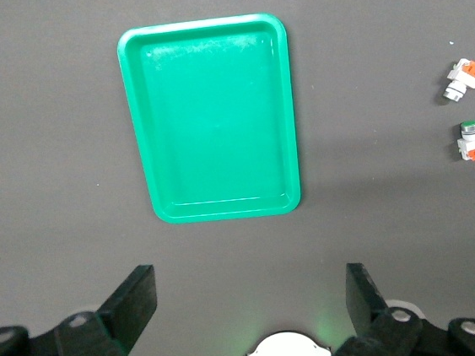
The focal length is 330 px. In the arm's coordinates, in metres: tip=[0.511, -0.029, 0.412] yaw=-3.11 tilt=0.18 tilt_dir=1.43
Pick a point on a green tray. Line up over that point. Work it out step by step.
Green tray: pixel (207, 82)
Going straight down, the gripper lands at: (273, 134)
Gap right in the picture ≈ -0.109 m
Gap up in the picture ≈ 0.090 m
Picture right, in the arm's axes = (cos(yaw), sin(yaw)) = (cos(-3.11), sin(-3.11)) = (-1.000, -0.032)
Picture up, in the arm's axes = (-sin(yaw), cos(yaw)) = (0.032, -1.000)
Move = gap right × picture right + gap up × picture up = -0.109 × (-1.000, -0.032) + 0.090 × (0.032, -1.000) = (0.112, -0.087) m
Target = tip + move = (0.511, -0.029) + (0.112, -0.087) = (0.623, -0.116) m
Distance to move = √(0.112² + (-0.087)²) = 0.142 m
Lined up before moving (within 0.02 m)? 0.142 ≥ 0.02, so no
